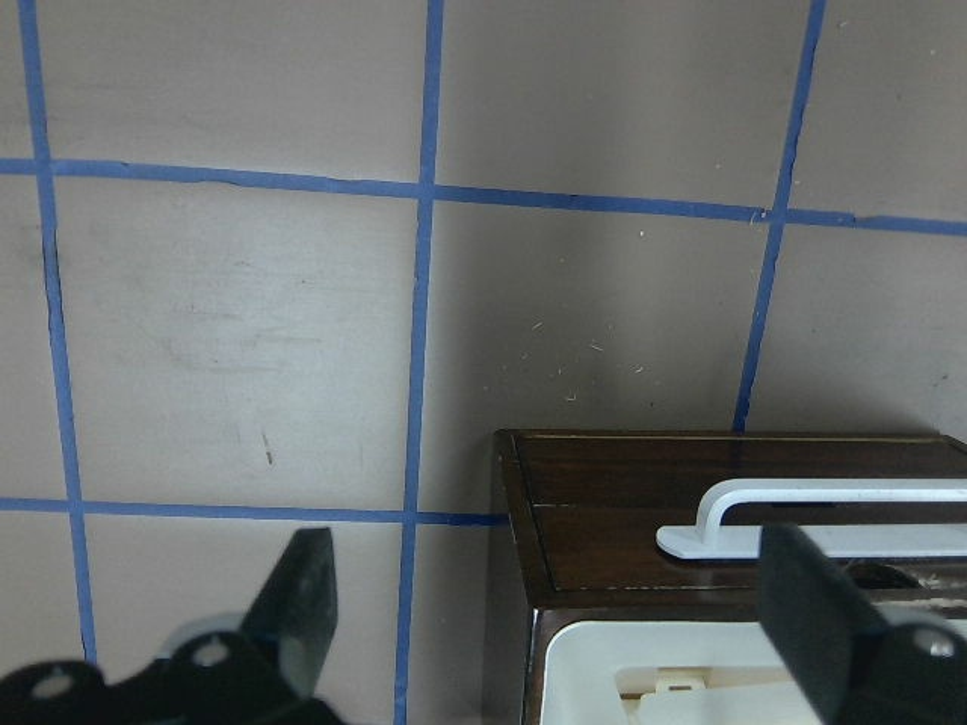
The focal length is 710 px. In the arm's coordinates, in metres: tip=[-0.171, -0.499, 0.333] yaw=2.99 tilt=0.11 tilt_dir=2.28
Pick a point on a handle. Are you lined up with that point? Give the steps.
Handle: at (846, 491)
Going straight down, the gripper lands at: (481, 284)
Offset right in the picture ≈ 0.184 m
Offset up in the picture ≈ -0.090 m
Picture right, in the arm's axes = (cos(yaw), sin(yaw)) = (cos(2.99), sin(2.99)) = (-0.989, 0.151)
Picture up, in the arm's axes = (-sin(yaw), cos(yaw)) = (-0.151, -0.989)
Move = offset right × picture right + offset up × picture up = 0.184 × (-0.989, 0.151) + (-0.090) × (-0.151, -0.989) = (-0.168, 0.117) m
Goal = tip + move = (-0.171, -0.499) + (-0.168, 0.117) = (-0.339, -0.382) m
Length of the move = √((-0.168)² + 0.117²) = 0.205 m
Lined up (within 0.02 m)? 0.205 ≥ 0.02, so no
